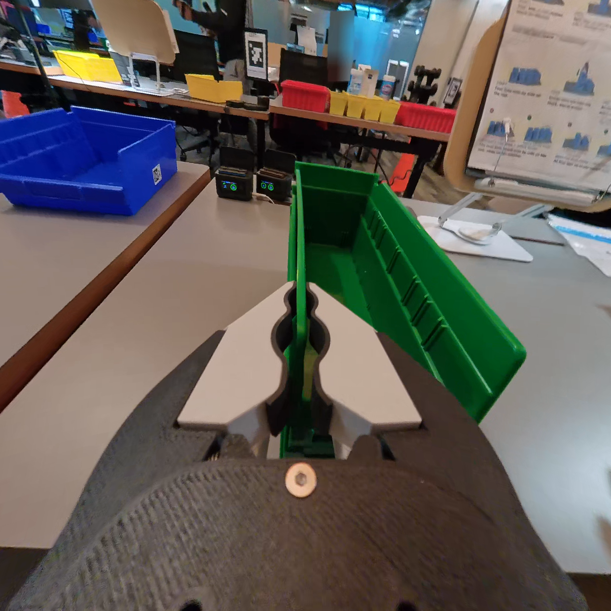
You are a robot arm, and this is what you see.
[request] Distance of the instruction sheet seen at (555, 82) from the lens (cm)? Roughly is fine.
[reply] 40cm or so.
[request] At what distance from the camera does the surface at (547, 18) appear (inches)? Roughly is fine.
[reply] 15in.
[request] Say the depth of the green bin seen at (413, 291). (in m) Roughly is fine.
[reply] Maybe 0.21m.
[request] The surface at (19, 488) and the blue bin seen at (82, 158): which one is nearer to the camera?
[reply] The surface at (19, 488) is closer.
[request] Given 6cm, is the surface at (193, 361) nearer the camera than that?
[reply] no
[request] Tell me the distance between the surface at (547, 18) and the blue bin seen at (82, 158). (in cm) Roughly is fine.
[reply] approx 88cm
